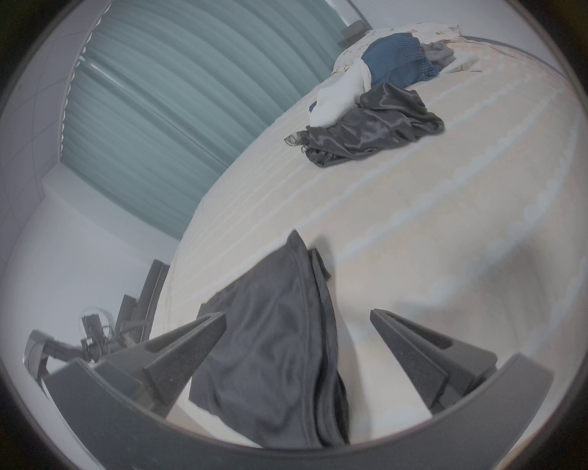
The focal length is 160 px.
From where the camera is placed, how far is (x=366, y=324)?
0.116 m

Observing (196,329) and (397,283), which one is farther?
(397,283)

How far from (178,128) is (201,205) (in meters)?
0.859

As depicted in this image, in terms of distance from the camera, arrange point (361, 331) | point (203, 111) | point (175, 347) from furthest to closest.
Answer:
point (203, 111) → point (361, 331) → point (175, 347)

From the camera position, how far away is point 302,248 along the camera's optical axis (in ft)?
0.578

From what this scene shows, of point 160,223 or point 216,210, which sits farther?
point 160,223

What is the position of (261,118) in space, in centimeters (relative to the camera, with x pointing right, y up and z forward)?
(-29.0, 104.5, 121.2)

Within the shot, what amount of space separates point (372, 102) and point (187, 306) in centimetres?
64.0

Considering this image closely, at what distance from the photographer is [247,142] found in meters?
1.368

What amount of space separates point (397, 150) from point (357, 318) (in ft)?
0.699

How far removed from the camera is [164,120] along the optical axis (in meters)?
1.023

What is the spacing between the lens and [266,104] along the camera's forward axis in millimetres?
1119

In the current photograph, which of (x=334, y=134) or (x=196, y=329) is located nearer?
(x=196, y=329)

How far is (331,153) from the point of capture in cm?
24.8

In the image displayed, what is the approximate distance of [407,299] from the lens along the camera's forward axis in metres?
0.105

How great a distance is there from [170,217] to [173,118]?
1.358m

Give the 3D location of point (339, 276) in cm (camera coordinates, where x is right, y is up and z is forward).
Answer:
(4.7, -4.2, 15.6)

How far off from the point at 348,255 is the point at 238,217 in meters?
0.353

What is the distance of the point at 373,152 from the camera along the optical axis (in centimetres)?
19.8

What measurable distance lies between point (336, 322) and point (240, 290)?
0.158 m

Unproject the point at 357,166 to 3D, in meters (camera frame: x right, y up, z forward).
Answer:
(0.094, 0.102, 0.215)

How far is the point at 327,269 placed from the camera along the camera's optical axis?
0.170 m

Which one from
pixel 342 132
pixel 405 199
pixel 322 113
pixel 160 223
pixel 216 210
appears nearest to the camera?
pixel 405 199
